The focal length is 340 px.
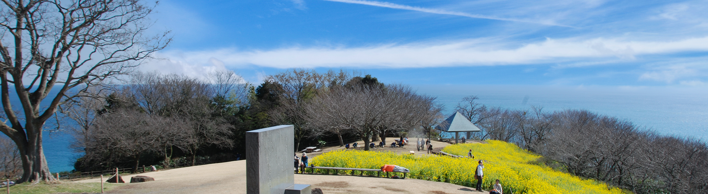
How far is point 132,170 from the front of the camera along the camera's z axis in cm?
2856

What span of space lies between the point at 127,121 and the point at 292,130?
24509 mm

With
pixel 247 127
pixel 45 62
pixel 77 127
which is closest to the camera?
pixel 45 62

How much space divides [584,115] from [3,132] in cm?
5399

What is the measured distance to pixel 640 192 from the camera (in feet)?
68.7

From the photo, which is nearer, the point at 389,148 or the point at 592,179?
the point at 592,179

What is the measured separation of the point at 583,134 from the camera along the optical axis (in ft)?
89.5

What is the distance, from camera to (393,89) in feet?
145

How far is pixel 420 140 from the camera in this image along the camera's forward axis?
35344 mm

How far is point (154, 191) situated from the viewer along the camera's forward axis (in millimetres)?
13117

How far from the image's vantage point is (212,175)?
18047 mm

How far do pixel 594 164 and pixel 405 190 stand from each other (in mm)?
18541

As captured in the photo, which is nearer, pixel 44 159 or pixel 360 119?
pixel 44 159

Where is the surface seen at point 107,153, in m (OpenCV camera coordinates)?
(-20.07, 4.60, 27.89)

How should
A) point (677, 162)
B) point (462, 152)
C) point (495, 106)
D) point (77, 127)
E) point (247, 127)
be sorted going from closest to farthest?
point (677, 162) → point (462, 152) → point (77, 127) → point (247, 127) → point (495, 106)

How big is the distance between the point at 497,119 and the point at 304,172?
47.3 meters

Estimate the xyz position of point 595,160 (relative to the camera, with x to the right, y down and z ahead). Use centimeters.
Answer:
(1685, 445, 2383)

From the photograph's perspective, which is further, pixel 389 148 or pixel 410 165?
pixel 389 148

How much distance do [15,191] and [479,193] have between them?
16.5m

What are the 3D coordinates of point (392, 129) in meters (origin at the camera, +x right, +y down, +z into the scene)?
(3.34, 2.85, 29.73)

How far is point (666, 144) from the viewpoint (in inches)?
979

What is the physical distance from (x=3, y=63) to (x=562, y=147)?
3188cm

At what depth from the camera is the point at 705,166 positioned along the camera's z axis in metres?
19.8
